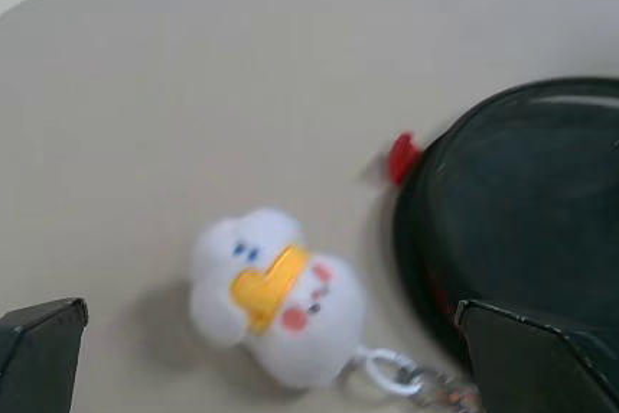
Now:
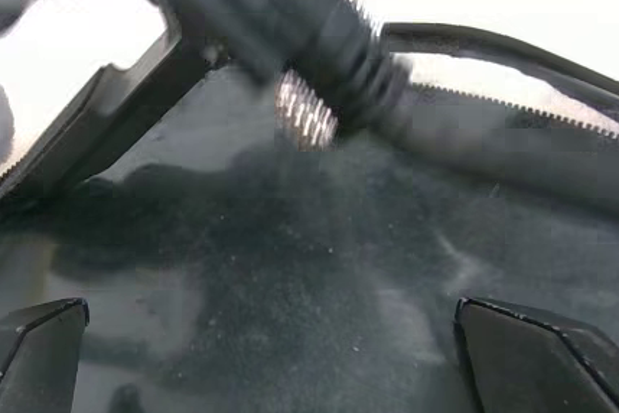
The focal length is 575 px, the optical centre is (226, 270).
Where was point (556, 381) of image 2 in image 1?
on the gripper
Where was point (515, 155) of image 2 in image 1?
out of view
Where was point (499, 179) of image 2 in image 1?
out of view
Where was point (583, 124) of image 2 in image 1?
out of view
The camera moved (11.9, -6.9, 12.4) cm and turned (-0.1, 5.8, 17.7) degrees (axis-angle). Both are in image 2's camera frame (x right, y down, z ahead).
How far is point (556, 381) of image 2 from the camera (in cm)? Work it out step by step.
Match in image 1: it moves with the camera, so can't triangulate
Depth by eye ≈ 7.4 cm
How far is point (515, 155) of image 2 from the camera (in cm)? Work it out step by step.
Match in image 1: out of view, so can't triangulate
Depth by eye ≈ 11.0 cm
